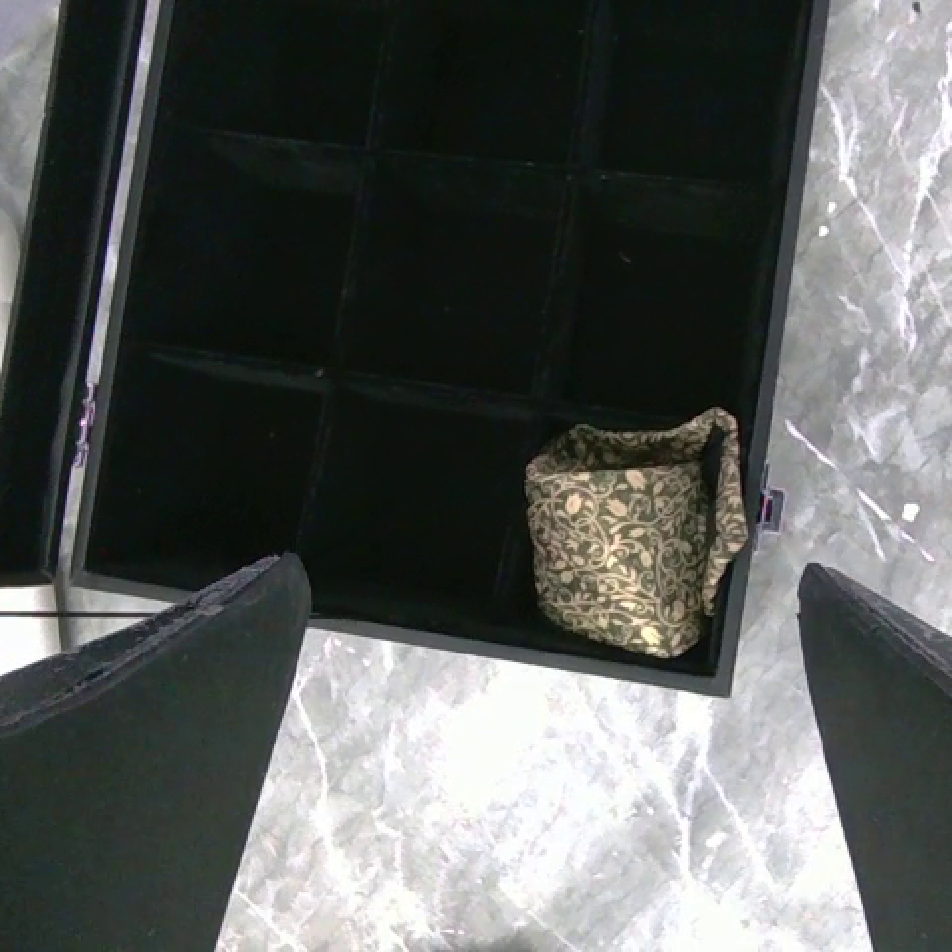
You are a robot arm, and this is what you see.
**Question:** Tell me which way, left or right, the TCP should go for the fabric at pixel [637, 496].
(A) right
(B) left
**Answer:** (A) right

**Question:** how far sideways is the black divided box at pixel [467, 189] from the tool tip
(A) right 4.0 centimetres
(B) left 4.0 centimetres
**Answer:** (B) left 4.0 centimetres

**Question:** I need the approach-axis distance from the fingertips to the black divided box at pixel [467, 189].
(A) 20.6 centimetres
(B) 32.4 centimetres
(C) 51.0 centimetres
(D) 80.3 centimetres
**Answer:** (A) 20.6 centimetres

